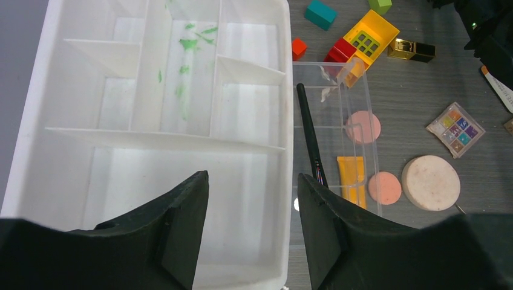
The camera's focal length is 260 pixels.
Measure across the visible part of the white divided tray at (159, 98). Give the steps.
Real span ~ 17.5 cm
Opposite edges: (18, 138), (292, 145)
Apparent span = sqrt((292 - 18)**2 + (145 - 138)**2) = 274 px
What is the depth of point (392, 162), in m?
0.432
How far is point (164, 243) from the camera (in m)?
0.078
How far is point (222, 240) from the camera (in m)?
0.199
